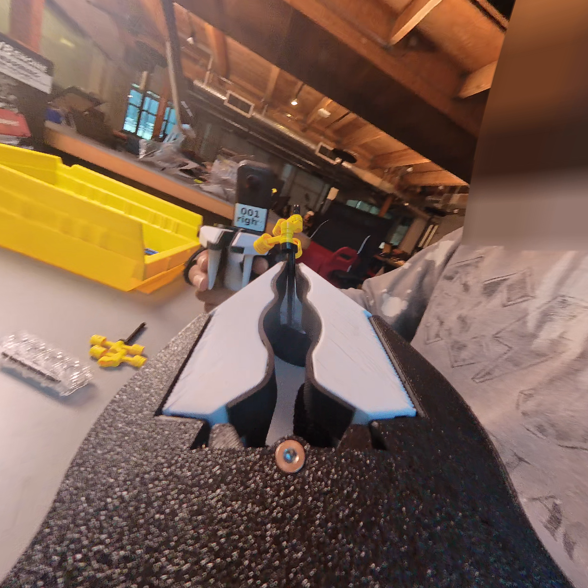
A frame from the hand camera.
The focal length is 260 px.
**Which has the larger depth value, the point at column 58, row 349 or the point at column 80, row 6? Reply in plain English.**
I think the point at column 80, row 6.

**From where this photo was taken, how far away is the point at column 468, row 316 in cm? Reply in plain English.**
28.5 cm.

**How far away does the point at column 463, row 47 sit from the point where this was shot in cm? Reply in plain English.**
Estimated at 309.5 cm.

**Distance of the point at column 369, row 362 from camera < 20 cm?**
Yes.

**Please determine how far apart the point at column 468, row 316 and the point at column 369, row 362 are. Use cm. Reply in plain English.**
It's about 26.7 cm.

